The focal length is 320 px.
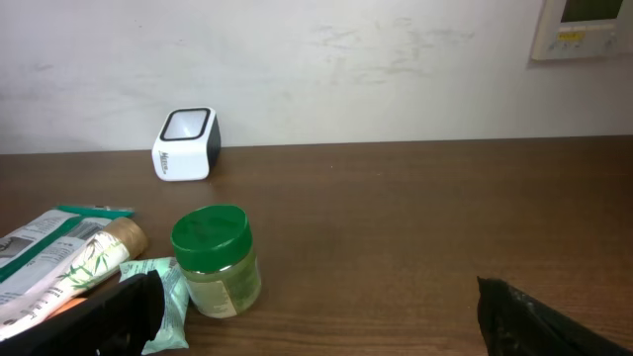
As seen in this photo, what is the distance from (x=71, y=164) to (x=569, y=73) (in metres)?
0.942

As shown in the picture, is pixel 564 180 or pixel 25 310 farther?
pixel 564 180

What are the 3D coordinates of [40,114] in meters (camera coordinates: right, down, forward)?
(-0.559, -0.128, 0.649)

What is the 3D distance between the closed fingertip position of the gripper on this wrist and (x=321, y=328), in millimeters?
210

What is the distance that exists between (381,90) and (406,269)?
14.26 inches

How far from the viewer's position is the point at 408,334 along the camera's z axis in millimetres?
270

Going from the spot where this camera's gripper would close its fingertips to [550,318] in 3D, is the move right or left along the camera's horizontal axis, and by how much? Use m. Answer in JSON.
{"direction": "right", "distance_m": 0.051}

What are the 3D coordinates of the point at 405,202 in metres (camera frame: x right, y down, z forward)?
(0.126, 0.035, 0.443)

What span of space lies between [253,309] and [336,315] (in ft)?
0.258

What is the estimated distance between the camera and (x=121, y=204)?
1.590ft

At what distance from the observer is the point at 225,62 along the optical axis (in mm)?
581

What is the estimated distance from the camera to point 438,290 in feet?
1.011

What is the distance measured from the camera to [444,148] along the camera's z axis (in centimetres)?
58.7

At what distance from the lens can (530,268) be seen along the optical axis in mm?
325

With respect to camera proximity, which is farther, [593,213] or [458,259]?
[593,213]

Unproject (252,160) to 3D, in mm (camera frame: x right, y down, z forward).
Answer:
(-112, -30, 592)

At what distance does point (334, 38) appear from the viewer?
0.551 m

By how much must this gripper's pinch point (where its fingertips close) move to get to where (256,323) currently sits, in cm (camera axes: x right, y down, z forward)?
(-5.1, 9.8, 19.4)

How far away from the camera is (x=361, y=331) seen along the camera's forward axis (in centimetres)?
27.5

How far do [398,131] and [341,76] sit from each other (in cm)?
15.2

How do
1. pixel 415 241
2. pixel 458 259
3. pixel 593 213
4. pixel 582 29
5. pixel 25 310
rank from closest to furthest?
pixel 25 310 → pixel 458 259 → pixel 415 241 → pixel 593 213 → pixel 582 29

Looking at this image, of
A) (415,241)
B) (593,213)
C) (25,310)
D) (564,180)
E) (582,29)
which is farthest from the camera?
(582,29)

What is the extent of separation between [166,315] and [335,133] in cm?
45.4

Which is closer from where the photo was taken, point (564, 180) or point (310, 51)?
point (564, 180)

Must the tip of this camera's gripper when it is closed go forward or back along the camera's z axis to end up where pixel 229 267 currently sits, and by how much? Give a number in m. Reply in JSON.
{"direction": "forward", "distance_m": 0.171}

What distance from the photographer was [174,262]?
32.0 cm

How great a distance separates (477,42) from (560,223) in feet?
1.082
